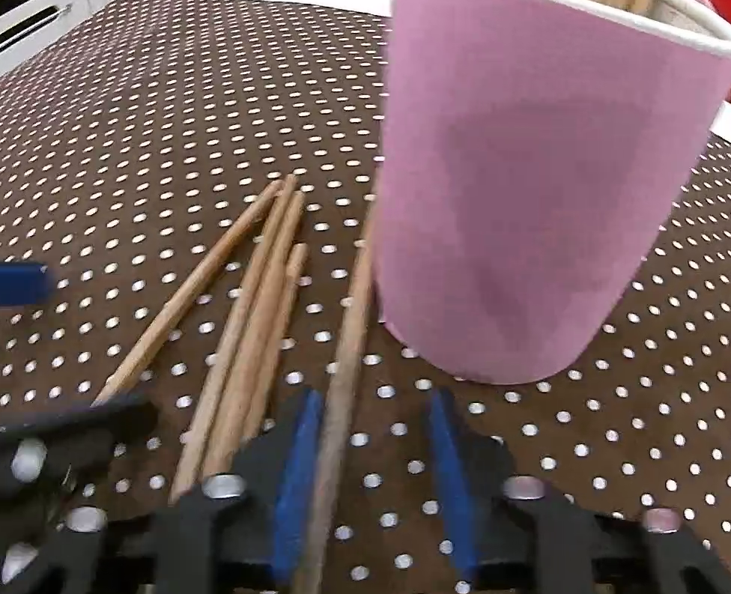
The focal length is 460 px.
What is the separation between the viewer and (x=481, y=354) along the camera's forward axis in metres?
0.125

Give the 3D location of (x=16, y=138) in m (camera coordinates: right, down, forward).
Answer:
(-0.215, -0.095, 0.213)

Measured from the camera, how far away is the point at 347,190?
0.183m

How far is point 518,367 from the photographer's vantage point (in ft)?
0.415

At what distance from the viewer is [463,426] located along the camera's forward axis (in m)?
0.100

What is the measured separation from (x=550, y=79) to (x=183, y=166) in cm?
17.2

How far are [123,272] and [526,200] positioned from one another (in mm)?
140

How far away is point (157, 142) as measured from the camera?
203 millimetres

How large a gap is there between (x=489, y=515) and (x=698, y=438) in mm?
99

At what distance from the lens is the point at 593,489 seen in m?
0.112

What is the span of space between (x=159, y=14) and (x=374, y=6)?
190 millimetres

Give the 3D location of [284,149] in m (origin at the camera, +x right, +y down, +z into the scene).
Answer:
(-0.036, -0.066, 0.199)

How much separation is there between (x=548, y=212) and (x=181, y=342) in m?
0.114

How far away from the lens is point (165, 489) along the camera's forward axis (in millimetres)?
112

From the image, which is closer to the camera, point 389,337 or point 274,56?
point 389,337

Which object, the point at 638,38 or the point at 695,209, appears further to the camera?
the point at 695,209

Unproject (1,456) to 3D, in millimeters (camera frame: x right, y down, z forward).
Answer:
(-78, 35, 72)

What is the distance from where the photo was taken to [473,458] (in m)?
0.088

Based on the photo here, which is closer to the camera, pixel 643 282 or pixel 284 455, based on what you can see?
pixel 284 455

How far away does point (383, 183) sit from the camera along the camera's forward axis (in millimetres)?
114

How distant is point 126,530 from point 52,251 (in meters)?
0.143

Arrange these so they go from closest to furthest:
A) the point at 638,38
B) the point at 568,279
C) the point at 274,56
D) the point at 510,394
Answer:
the point at 638,38, the point at 568,279, the point at 510,394, the point at 274,56

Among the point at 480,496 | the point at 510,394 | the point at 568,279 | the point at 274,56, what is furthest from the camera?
the point at 274,56
